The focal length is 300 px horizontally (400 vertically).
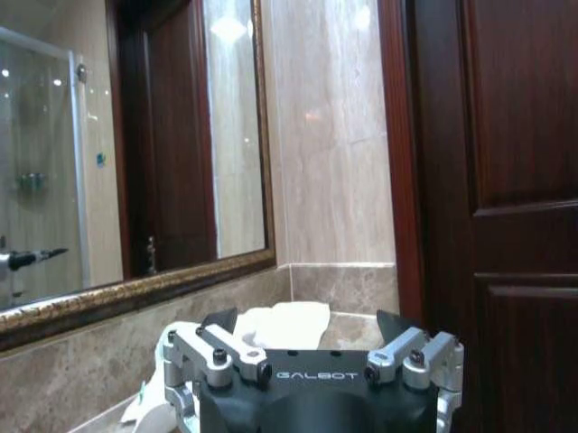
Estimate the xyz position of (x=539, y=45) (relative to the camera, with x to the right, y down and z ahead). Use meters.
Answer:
(0.629, -0.332, 0.744)

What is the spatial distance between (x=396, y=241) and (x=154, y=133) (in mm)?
1405

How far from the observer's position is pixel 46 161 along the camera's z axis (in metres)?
1.956

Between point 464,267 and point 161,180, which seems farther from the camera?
point 161,180

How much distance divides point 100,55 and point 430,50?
5.826ft

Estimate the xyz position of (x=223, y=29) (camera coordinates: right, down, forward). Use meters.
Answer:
(-0.285, -0.590, 1.211)

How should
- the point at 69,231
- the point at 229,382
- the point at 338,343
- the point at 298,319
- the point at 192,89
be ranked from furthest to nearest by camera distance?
the point at 69,231
the point at 192,89
the point at 298,319
the point at 338,343
the point at 229,382

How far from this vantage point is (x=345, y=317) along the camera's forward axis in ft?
2.947

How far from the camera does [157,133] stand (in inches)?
64.41

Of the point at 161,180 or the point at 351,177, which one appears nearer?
the point at 351,177

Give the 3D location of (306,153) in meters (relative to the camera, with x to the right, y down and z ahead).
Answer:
(0.048, -0.169, 1.010)

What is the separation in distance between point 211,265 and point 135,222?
1.130 m

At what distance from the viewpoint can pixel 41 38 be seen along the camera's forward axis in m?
1.983

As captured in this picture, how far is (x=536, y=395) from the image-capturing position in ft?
2.517

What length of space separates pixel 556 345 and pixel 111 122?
79.76 inches

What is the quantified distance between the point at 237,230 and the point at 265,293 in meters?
0.328

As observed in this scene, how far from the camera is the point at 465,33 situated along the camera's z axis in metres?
0.830

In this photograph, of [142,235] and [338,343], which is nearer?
[338,343]

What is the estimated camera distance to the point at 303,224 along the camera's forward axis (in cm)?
102.3

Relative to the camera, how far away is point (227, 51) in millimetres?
1202

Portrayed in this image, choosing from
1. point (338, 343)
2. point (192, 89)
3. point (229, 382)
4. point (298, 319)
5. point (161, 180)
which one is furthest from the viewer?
point (161, 180)

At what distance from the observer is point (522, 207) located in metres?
0.770
